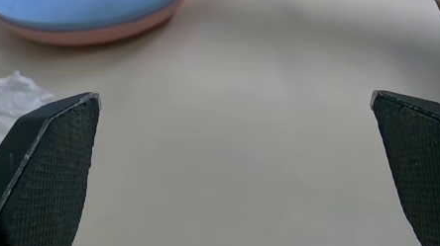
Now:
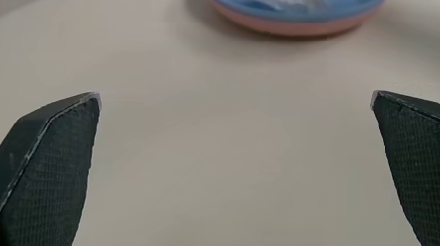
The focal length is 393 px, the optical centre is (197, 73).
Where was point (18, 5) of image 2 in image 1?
out of view
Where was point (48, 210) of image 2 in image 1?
on the gripper
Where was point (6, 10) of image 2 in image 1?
out of view
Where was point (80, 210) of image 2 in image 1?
on the gripper
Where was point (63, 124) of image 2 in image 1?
on the gripper
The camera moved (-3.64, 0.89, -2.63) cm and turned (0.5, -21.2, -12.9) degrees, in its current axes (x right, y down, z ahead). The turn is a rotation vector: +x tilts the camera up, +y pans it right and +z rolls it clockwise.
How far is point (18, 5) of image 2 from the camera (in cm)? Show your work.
In image 1: out of view, so can't triangulate
Depth by eye ≈ 46.5 cm
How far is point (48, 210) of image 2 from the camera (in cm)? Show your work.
In image 1: it moves with the camera, so can't triangulate
Depth by eye ≈ 7.0 cm
